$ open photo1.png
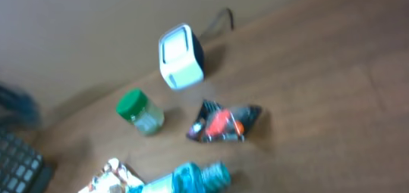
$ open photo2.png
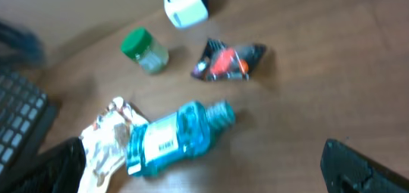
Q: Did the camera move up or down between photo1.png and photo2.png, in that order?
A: down
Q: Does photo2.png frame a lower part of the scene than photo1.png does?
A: yes
